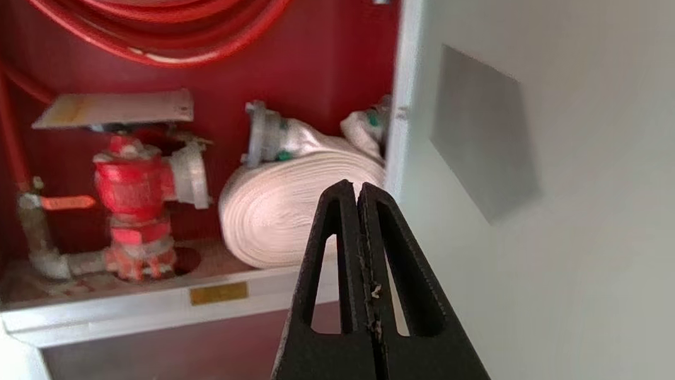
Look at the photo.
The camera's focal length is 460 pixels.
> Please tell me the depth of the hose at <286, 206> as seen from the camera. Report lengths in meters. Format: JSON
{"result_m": 0.714}
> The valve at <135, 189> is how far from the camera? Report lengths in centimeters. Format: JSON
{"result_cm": 65.5}
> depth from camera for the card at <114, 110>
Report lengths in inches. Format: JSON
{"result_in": 25.1}
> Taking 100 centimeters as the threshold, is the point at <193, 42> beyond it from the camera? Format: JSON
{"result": false}
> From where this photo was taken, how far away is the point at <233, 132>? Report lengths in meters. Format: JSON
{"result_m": 0.764}
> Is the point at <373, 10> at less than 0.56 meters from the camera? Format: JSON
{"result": false}
